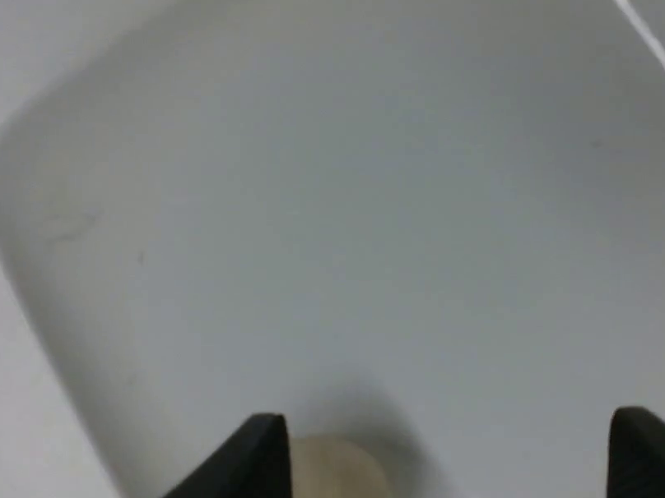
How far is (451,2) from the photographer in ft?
0.87

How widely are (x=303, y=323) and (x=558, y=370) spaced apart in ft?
0.29

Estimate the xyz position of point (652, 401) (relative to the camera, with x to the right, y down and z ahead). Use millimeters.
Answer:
(103, 49, 231)

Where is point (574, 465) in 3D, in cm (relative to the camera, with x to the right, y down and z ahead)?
(7.9, 7.1, 23.5)

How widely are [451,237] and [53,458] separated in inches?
6.47

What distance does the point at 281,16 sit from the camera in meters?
0.28

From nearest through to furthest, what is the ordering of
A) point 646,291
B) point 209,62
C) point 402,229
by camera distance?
1. point 646,291
2. point 402,229
3. point 209,62

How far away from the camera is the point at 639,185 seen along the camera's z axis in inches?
9.45

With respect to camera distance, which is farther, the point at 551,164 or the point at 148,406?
the point at 148,406

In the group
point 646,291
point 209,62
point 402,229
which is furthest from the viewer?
point 209,62

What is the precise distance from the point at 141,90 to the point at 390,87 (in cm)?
9.4

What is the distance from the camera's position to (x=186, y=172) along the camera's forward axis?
28.2cm

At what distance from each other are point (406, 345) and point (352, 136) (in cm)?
7.7

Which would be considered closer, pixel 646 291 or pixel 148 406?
pixel 646 291

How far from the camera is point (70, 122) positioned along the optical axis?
29.6cm

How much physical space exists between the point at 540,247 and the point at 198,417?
0.437 feet

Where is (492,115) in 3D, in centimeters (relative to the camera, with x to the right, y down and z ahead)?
(5.5, -4.6, 25.6)

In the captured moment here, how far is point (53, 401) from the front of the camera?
28.4cm

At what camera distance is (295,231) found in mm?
269

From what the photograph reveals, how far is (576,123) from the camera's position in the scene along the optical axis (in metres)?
0.25

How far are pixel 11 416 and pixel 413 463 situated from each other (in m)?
0.15

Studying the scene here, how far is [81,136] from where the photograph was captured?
0.29 meters

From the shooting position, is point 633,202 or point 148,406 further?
point 148,406
